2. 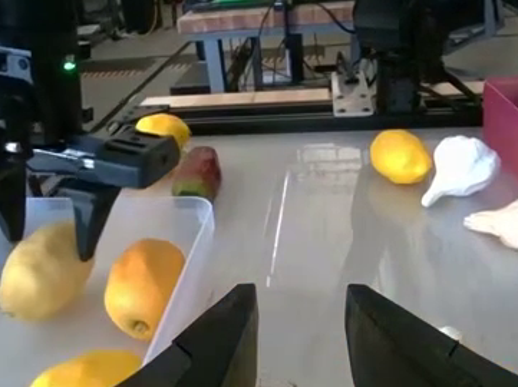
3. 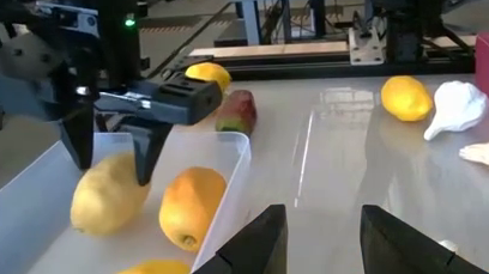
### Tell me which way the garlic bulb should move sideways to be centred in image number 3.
left

